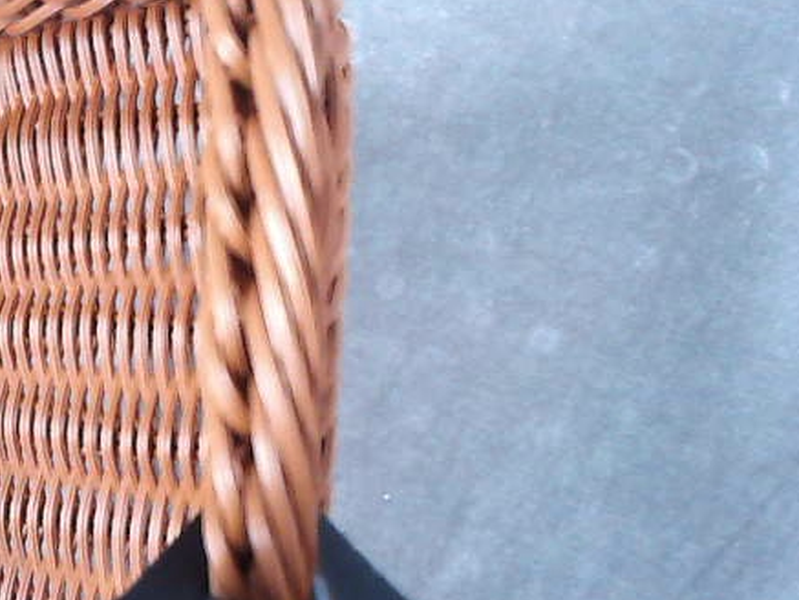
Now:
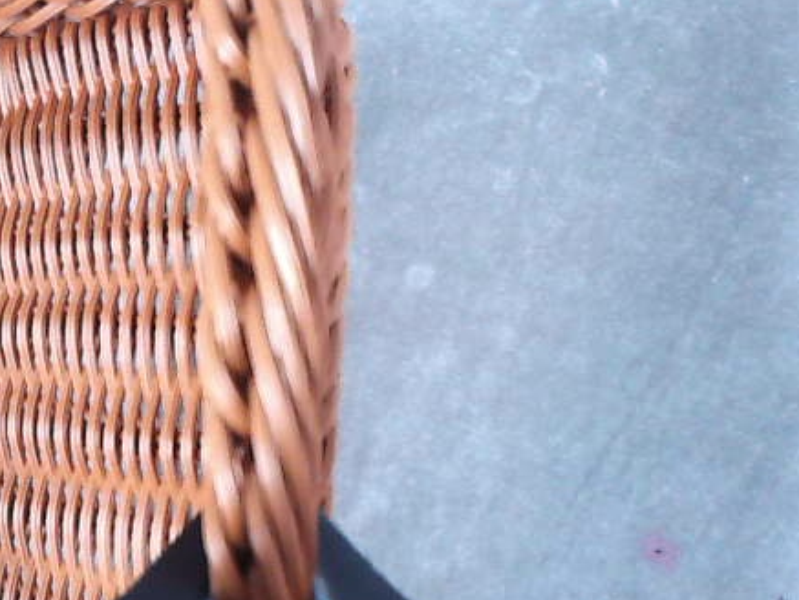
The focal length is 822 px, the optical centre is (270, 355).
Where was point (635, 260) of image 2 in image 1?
[775, 365]
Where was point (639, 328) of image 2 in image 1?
[770, 435]
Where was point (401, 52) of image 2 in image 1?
[554, 106]
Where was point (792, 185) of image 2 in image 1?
out of view
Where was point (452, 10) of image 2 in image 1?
[614, 73]
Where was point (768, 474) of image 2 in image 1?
out of view
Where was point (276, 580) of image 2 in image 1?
on the gripper
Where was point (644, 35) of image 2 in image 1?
out of view
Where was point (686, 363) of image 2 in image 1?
out of view
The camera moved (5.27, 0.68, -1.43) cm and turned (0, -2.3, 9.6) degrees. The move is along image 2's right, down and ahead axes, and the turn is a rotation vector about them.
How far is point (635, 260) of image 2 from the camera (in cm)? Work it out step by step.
Same point in image 1: (775, 365)
Lens distortion: small
With the camera's turn undone = (775, 365) rotated by (0, 2.3, -9.6) degrees = (816, 276)
Shift in x = 816 − 635 = 181 px
Pixels from centre = 816 − 270 = 546 px
Depth = (focal length × move right − pixels from centre × move ahead) ÷ shift = (822 × 5.27 − 546 × (-1.43)) ÷ 181 = (4331.94 − (-780.78)) ÷ 181 = 5112.72 ÷ 181 = 28.2 cm
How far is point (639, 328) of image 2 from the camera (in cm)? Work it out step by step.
Same point in image 1: (770, 435)
Lens distortion: small
With the camera's turn undone = (770, 435) rotated by (0, 2.3, -9.6) degrees = (823, 348)
Shift in x = 823 − 639 = 184 px
Pixels from centre = 823 − 270 = 553 px
Depth = (focal length × move right − pixels from centre × move ahead) ÷ shift = (822 × 5.27 − 553 × (-1.43)) ÷ 184 = (4331.94 − (-790.79)) ÷ 184 = 5122.73 ÷ 184 = 27.8 cm
